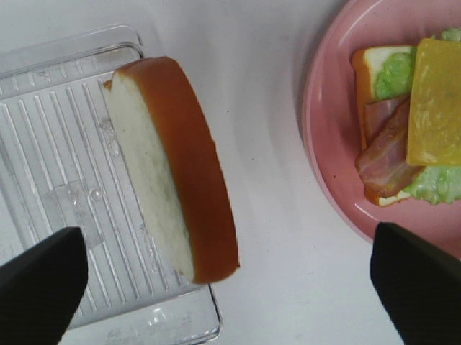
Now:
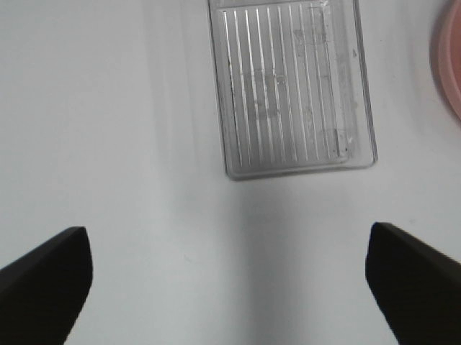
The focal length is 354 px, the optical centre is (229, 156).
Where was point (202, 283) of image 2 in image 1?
out of view
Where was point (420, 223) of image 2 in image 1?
[306, 336]
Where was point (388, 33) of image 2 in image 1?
[236, 102]
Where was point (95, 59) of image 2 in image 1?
out of view
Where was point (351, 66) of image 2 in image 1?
hidden
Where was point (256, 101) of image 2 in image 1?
hidden
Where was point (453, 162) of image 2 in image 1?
[340, 256]
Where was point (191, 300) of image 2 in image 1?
out of view
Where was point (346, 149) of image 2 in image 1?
hidden
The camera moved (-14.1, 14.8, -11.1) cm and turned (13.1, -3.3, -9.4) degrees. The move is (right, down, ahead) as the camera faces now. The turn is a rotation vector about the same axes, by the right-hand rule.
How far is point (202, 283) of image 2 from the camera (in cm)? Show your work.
In image 1: out of view, so can't triangulate
Estimated depth ≈ 34.4 cm
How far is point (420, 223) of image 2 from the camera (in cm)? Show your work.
In image 1: (306, 336)
Lens distortion: small
Without the rotation = (306, 336) rotated by (-13.1, 3.3, 9.4) degrees = (299, 472)
Parallax in y = 472 − 223 = 249 px
Pixels from centre = 472 − 156 = 316 px
Depth = (focal length × move down − pixels from centre × move ahead) / parallax = (354 × 14.8 − 316 × (-11.1)) / 249 = (5239.2 − (-3507.6)) / 249 = 8746.8 / 249 = 35.1 cm
